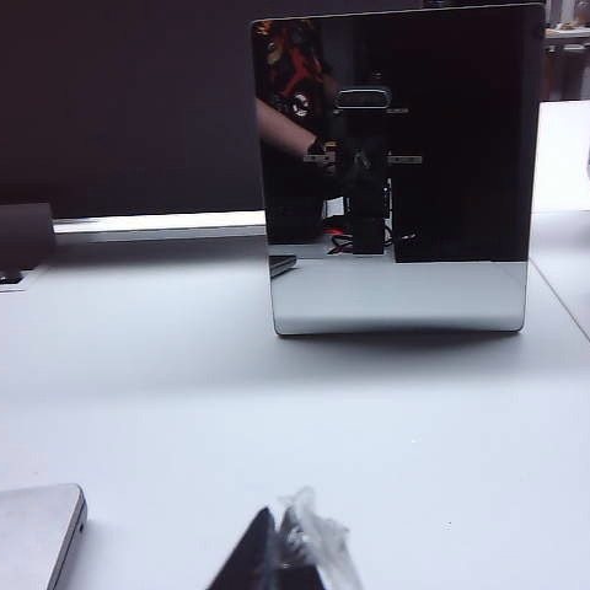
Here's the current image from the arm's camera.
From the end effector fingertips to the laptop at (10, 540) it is 231 millimeters.
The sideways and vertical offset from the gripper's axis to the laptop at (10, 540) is 142 millimeters left and 153 millimeters down.
